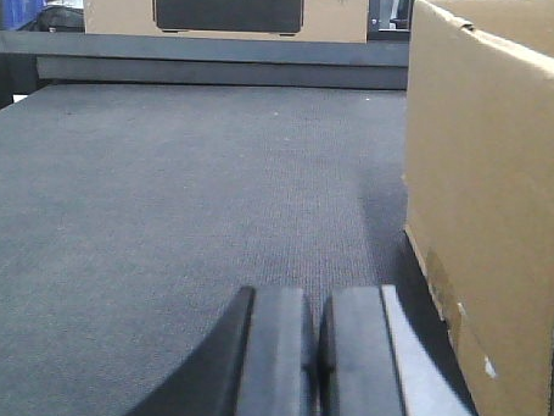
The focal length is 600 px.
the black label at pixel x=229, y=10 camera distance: 98.3 centimeters.
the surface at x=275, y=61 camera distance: 99.6 centimeters.
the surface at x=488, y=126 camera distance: 26.8 centimeters.
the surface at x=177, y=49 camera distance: 99.6 centimeters.
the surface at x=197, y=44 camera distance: 99.0 centimeters.
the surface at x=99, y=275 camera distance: 46.3 centimeters.
